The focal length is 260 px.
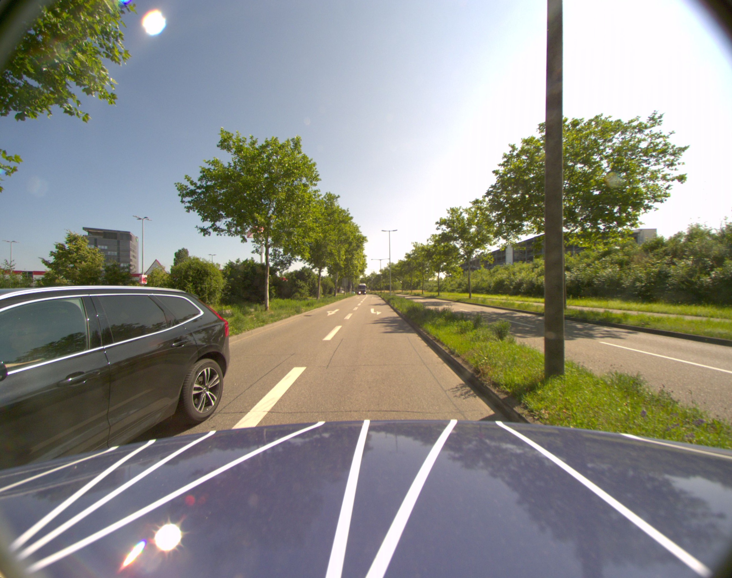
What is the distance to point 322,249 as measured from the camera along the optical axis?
25.9 m

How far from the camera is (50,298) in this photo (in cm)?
1074

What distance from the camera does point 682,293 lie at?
1844 centimetres

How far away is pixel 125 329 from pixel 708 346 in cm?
1316

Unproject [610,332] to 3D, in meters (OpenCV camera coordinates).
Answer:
(9.14, 1.54, 9.67)

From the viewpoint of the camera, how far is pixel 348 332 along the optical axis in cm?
1007

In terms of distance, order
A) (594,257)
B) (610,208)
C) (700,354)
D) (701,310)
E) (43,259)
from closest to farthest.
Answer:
1. (700,354)
2. (610,208)
3. (701,310)
4. (43,259)
5. (594,257)

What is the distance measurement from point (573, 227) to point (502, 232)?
4258 millimetres

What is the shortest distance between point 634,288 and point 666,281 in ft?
7.92

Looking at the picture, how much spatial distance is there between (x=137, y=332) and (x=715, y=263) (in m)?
31.4

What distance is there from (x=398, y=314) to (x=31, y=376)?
14.8 m

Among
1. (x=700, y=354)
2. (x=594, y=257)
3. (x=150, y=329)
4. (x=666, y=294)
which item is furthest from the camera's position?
(x=594, y=257)

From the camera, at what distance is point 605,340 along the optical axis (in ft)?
27.3

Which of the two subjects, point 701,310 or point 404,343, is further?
point 701,310

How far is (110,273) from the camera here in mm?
13650

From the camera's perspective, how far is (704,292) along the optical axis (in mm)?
17071

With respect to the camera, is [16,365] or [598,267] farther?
[598,267]

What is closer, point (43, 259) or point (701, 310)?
point (701, 310)

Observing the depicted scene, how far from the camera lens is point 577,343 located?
797cm

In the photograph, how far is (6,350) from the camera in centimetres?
184

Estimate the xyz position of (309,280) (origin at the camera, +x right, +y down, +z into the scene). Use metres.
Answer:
(-11.86, -2.23, 52.66)

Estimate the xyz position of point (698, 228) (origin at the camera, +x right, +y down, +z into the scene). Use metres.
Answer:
(29.99, -5.78, 23.29)

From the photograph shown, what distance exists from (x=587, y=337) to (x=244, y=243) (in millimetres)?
19216
